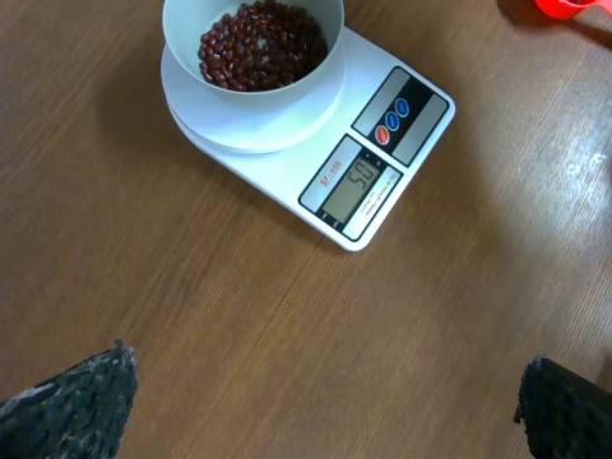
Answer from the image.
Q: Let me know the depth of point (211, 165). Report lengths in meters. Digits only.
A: 0.347
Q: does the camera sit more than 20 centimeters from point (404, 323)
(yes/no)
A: Yes.
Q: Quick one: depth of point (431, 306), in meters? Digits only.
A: 0.313
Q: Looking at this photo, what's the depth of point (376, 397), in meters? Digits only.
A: 0.301
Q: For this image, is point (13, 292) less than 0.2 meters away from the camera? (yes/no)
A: No.
